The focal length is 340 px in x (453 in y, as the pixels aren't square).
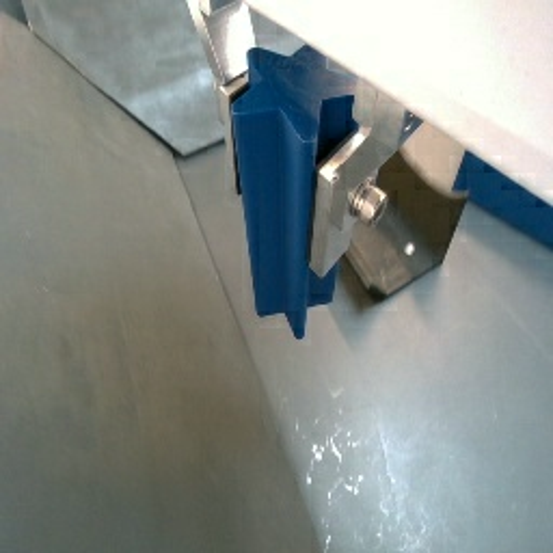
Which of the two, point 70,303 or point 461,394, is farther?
point 461,394

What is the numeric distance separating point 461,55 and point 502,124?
1.2 cm

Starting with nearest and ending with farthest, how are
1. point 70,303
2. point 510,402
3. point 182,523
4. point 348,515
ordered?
point 182,523 < point 70,303 < point 348,515 < point 510,402

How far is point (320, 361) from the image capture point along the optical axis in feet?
1.05

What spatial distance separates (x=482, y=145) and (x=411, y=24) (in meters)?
0.02

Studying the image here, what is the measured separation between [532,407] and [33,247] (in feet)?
1.33

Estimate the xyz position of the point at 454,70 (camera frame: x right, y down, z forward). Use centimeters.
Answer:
(3.4, -2.9, 6.2)

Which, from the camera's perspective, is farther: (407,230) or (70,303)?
(407,230)

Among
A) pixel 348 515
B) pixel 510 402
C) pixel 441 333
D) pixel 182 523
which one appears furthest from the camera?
pixel 441 333

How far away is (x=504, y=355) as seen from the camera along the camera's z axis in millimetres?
310

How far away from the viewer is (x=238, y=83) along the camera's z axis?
13.2 centimetres

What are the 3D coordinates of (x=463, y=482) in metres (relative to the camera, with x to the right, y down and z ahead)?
(0.152, 0.122, 0.262)

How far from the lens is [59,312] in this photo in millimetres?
215

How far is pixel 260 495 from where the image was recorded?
0.759 ft

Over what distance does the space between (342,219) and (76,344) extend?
180 mm

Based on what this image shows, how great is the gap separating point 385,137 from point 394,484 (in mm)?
239

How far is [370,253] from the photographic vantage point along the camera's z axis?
14.49 inches

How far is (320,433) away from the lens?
288 millimetres

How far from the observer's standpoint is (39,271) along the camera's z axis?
224 mm

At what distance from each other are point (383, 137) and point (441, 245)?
0.29m

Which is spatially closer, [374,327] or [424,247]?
[374,327]

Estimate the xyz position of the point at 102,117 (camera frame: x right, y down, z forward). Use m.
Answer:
(-0.205, -0.146, 0.409)

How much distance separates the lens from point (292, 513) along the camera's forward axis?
241 mm
